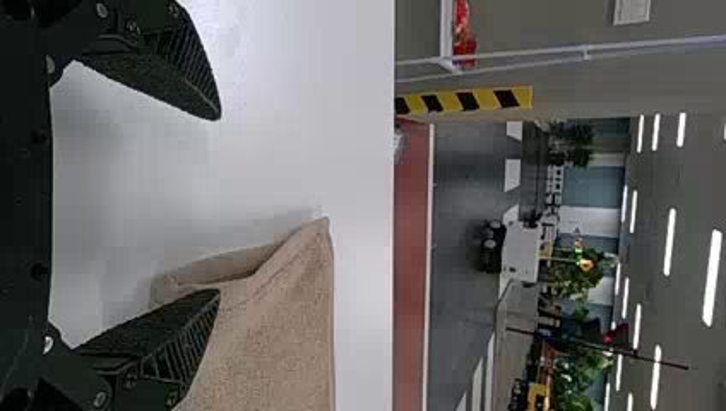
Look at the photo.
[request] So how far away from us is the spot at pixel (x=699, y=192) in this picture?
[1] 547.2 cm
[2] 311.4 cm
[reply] 1
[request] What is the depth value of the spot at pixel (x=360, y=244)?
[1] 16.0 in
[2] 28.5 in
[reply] 1
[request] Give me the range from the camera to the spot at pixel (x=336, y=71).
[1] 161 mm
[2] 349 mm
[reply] 2
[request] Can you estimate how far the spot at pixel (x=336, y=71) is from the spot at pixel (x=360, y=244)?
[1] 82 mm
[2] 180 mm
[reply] 2
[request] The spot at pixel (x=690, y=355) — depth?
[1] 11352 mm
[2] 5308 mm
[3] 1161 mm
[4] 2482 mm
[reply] 2
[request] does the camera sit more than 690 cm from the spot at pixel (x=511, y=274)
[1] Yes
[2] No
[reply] 2
